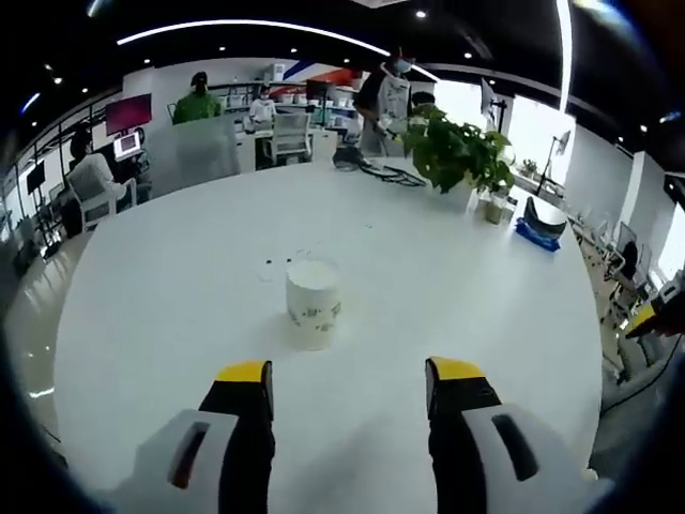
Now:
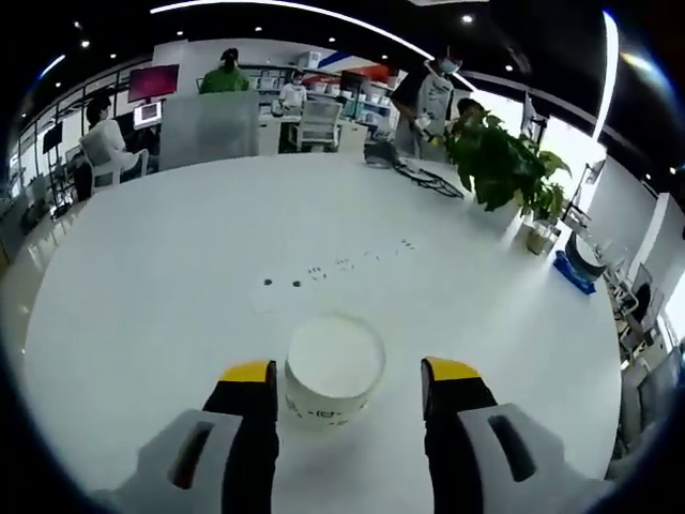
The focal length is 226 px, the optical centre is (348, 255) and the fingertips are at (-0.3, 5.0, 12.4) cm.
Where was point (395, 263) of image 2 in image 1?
[370, 253]
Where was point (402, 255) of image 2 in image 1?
[375, 244]
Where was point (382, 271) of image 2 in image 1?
[359, 261]
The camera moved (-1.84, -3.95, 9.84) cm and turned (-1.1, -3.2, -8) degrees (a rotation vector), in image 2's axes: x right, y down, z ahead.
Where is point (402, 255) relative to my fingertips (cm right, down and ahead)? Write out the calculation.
Same point in image 1: (375, 244)
Lens distortion: too large to triangulate
Depth by eye ≈ 34.6 cm
Right of the camera ≈ 8.6 cm
Down from the camera ≈ 0.0 cm
Offset = (right, down, depth) − fingertips = (8.6, 0.0, 34.6) − (-0.3, 5.0, 12.4) = (8.9, -5.0, 22.2) cm
Would the fingertips close on that exact spot? no
